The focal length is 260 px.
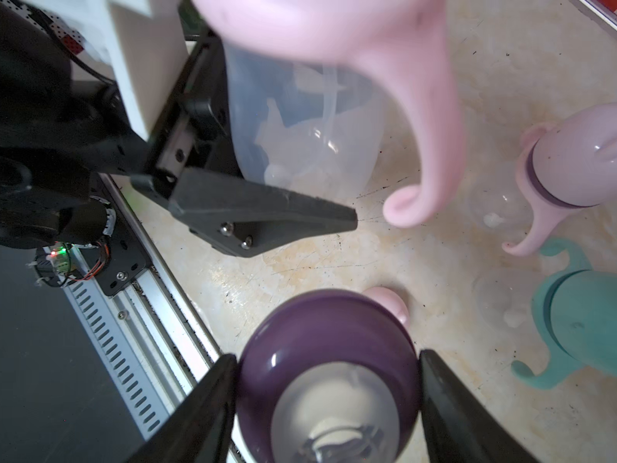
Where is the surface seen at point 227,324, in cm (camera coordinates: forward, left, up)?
(35.7, 10.7, -11.6)

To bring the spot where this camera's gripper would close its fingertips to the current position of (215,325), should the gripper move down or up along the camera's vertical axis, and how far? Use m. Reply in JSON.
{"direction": "down", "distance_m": 0.068}

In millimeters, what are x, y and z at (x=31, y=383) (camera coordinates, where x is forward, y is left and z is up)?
(379, 373, -191)

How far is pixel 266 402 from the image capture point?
7.7 cm

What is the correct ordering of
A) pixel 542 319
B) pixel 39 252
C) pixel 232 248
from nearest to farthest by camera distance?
pixel 232 248 < pixel 542 319 < pixel 39 252

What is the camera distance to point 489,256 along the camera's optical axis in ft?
1.08

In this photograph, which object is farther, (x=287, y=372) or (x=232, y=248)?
(x=232, y=248)

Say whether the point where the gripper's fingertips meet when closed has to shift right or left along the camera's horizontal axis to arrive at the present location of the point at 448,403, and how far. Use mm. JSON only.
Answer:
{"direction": "right", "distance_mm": 29}

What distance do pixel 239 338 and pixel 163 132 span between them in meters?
0.29

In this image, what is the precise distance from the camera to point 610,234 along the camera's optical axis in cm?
31.5

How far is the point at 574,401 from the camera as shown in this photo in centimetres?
29.2

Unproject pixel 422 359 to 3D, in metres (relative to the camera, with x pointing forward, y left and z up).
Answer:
(0.081, -0.036, -0.038)

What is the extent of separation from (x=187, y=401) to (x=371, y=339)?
5.1 cm

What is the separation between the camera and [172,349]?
363 millimetres

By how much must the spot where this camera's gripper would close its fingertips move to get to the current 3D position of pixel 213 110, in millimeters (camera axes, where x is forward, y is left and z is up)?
(33, 53, 105)

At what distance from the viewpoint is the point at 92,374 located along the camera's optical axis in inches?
14.56

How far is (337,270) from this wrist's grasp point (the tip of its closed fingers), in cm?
25.6

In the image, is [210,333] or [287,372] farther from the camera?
[210,333]

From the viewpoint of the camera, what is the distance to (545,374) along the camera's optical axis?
0.696ft

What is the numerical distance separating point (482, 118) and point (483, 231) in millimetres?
157

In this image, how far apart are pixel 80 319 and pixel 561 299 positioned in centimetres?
54.9

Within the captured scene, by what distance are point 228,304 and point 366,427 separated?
318 millimetres

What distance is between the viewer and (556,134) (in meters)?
0.19

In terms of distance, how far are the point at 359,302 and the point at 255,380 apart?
3.9cm

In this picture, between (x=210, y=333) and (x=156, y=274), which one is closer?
(x=210, y=333)

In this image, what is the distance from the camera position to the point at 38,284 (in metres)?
0.40

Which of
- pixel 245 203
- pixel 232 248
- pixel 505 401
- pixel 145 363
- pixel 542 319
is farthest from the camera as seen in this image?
pixel 145 363
